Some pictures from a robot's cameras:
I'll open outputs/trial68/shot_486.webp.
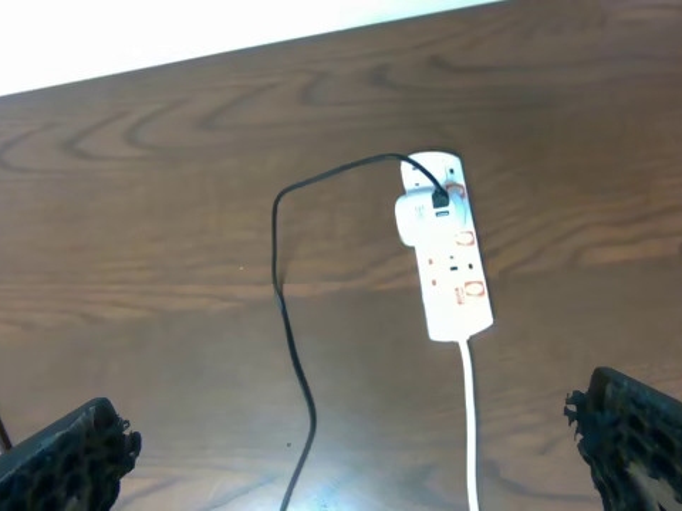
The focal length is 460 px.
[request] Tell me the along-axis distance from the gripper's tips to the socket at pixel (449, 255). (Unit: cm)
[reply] 36.3
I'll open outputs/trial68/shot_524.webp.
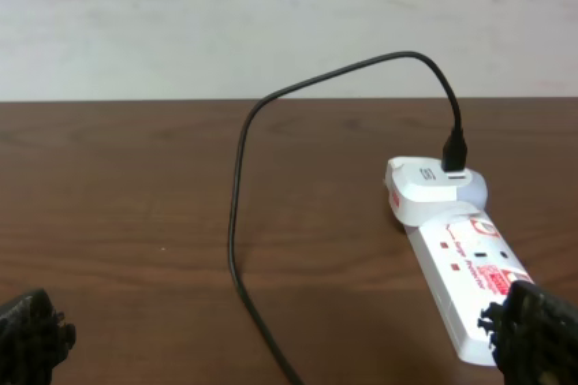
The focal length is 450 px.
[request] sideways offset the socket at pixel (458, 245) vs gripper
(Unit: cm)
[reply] right 13.4
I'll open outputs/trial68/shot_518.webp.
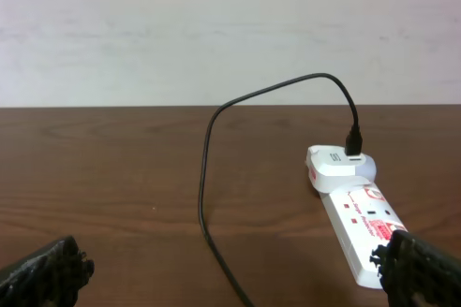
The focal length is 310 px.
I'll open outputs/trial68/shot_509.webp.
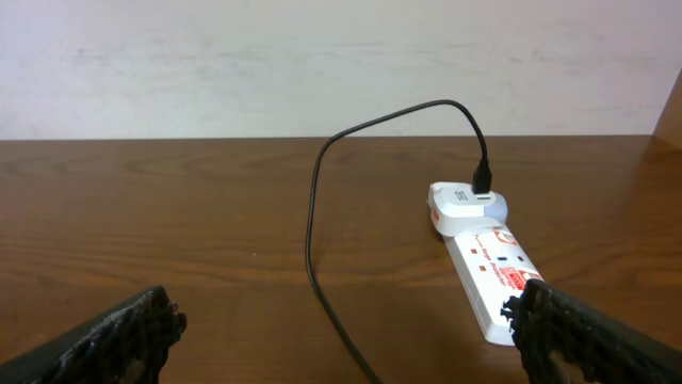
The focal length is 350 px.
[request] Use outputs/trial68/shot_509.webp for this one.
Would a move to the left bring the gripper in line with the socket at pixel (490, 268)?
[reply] No.
